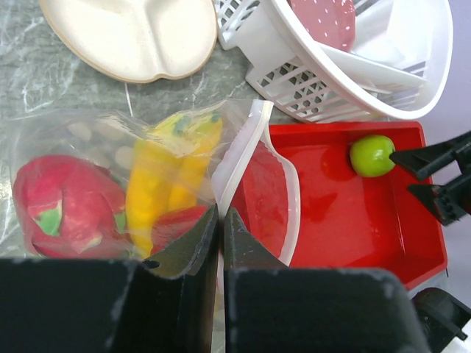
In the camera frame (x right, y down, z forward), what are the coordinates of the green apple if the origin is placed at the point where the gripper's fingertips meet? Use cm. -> 24.3, -6.3, 35.0
